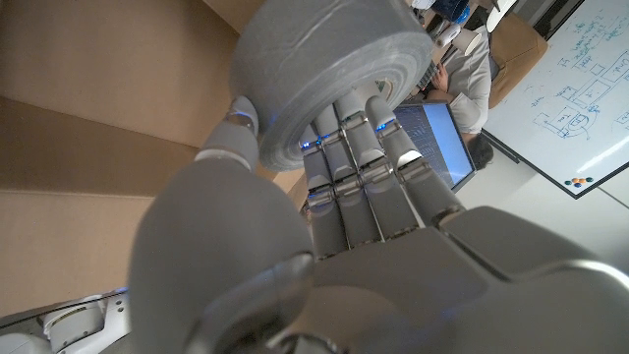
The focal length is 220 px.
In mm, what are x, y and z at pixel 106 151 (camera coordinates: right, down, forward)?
(-258, -41, 269)

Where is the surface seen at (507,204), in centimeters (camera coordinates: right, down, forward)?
(150.6, 11.5, 170.7)

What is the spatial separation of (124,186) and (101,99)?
0.381 ft

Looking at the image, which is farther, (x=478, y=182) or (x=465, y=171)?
(x=478, y=182)

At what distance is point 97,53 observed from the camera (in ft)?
0.815

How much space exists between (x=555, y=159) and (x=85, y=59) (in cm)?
209.0

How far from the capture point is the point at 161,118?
0.338 meters

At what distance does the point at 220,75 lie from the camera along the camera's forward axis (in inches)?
13.69

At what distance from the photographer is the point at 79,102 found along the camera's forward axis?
0.877 ft

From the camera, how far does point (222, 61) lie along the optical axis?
1.100ft

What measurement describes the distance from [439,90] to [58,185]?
63.37 inches

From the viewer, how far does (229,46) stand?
1.073ft

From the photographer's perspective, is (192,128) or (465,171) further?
(465,171)

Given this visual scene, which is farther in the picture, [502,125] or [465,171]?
[502,125]

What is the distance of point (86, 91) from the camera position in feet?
0.868

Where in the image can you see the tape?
(329, 73)

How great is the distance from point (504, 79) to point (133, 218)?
1890 millimetres

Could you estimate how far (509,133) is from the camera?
1.488m
